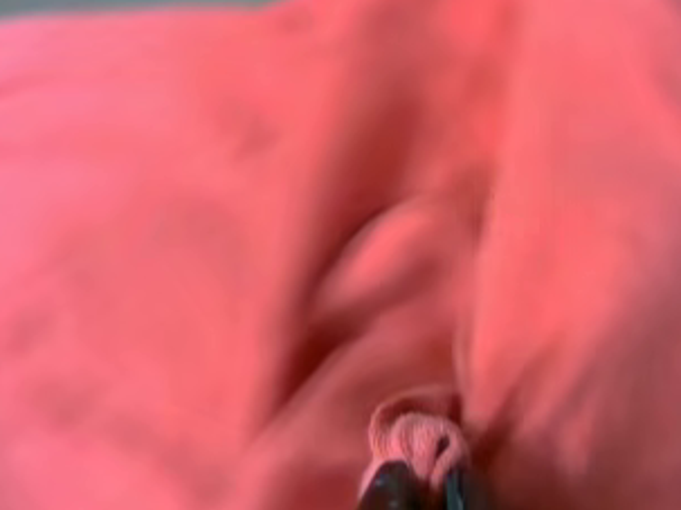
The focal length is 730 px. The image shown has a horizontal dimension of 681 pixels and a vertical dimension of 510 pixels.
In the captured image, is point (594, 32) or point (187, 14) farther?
point (187, 14)

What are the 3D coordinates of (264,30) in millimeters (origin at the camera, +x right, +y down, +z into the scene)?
(-22, -68, 223)

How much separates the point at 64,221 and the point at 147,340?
0.05m

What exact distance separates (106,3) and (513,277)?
18.3cm

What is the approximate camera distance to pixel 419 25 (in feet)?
0.64

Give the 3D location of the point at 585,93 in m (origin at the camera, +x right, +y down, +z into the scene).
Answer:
(0.054, -0.036, 0.155)

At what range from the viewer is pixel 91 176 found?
24.6 centimetres

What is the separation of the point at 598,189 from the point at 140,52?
160 mm

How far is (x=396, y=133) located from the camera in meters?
0.20

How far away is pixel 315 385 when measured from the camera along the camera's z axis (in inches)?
7.37

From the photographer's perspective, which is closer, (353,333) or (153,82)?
(353,333)

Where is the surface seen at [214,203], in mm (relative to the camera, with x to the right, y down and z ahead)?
(-36, -15, 221)

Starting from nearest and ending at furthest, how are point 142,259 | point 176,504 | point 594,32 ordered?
1. point 594,32
2. point 176,504
3. point 142,259

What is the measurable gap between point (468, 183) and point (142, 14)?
129 millimetres

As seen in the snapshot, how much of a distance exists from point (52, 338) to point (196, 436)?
65 mm

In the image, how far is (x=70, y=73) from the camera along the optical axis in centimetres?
25.6

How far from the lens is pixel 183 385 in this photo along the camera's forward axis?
219mm

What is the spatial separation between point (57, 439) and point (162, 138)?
0.10 metres

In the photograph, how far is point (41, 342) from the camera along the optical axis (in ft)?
0.81

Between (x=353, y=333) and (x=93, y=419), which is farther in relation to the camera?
(x=93, y=419)

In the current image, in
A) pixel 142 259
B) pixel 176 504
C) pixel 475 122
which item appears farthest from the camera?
pixel 142 259

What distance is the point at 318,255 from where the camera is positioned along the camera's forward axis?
7.72 inches

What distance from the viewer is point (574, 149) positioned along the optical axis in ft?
0.50
